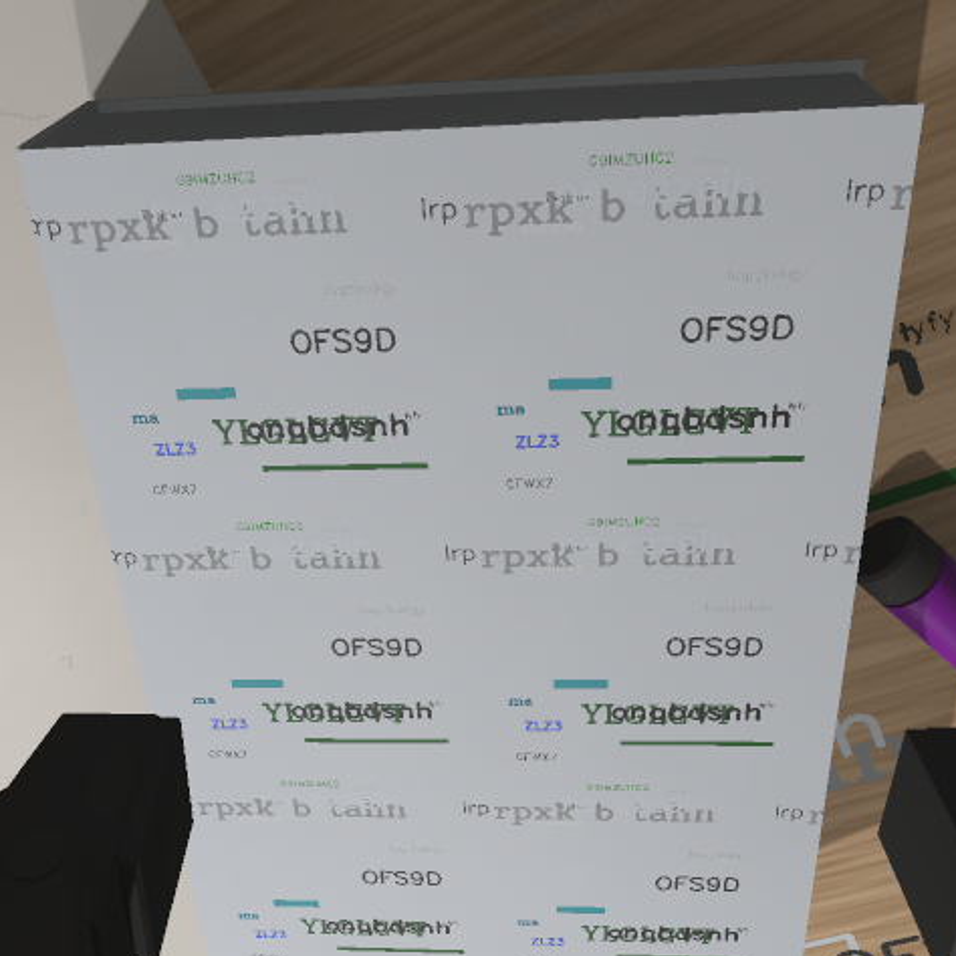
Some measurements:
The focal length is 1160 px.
1. Operator question: how far should I jog the arm left/right and up/down to center on the spot at (950, 117)?
7.6 cm to the right, 3.7 cm up
2. Align with the spot at (872, 710): left or right?
Right
3. teleop check: sideways distance from claw to the book?
0.1 cm to the left
4. how much further forward from the gripper tips to the book
9.0 cm
